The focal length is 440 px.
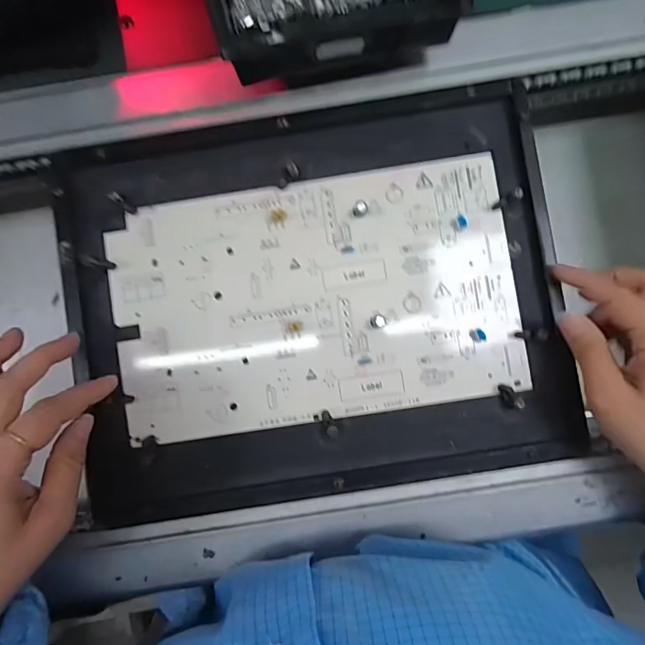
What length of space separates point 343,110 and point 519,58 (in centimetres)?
13.6

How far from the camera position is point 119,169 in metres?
0.33

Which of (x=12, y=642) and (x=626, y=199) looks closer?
(x=12, y=642)

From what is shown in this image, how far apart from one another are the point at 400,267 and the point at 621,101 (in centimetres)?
29.6

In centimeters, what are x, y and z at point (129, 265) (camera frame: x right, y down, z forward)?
(-14.4, -4.3, 33.1)

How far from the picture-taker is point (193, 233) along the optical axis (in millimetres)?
331

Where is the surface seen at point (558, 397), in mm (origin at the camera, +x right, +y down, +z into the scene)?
(166, 53, 313)

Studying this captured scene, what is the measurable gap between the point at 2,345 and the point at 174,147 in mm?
177

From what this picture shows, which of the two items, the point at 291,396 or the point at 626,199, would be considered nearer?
the point at 291,396

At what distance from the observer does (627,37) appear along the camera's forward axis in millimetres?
323

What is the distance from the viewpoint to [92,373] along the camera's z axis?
1.049ft

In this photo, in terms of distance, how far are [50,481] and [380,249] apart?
257 mm

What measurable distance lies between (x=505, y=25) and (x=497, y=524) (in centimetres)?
36.6

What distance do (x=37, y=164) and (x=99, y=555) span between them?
29.0 cm

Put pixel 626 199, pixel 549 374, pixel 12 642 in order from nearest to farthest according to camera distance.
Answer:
pixel 12 642 < pixel 549 374 < pixel 626 199

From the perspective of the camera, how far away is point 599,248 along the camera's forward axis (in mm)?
430

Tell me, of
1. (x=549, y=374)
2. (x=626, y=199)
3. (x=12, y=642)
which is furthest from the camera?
(x=626, y=199)

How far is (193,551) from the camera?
31.7 centimetres

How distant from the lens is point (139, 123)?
32.0cm

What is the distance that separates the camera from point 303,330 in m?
0.33

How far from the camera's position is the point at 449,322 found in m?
0.33

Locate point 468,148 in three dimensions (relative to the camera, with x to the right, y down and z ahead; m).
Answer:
(0.109, -0.129, 0.331)
